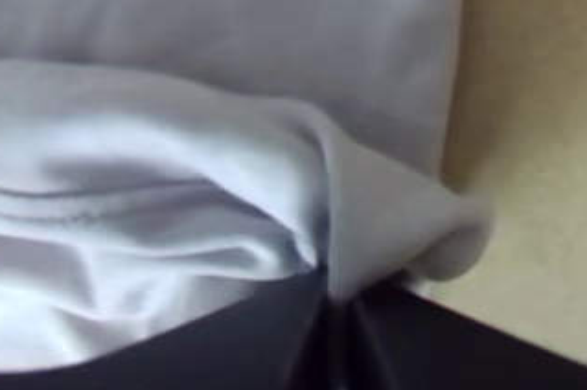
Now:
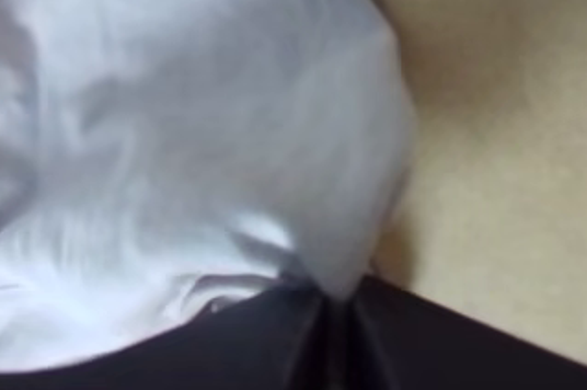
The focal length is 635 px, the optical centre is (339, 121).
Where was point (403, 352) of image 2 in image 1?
on the gripper
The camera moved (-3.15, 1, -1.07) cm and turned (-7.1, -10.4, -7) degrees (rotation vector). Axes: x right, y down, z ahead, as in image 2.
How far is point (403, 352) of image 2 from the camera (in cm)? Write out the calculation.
Same point in image 1: it moves with the camera, so can't triangulate
Estimated depth ~ 6.3 cm
